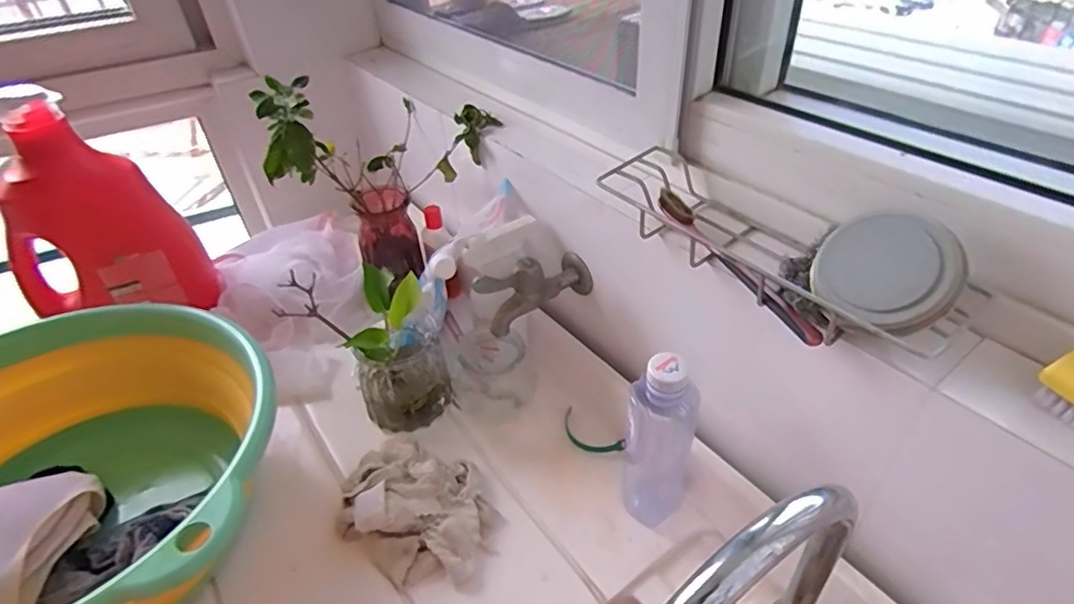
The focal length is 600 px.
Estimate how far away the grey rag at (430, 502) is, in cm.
56.4
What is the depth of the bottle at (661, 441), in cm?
51.0
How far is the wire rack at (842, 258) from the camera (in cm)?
45.0
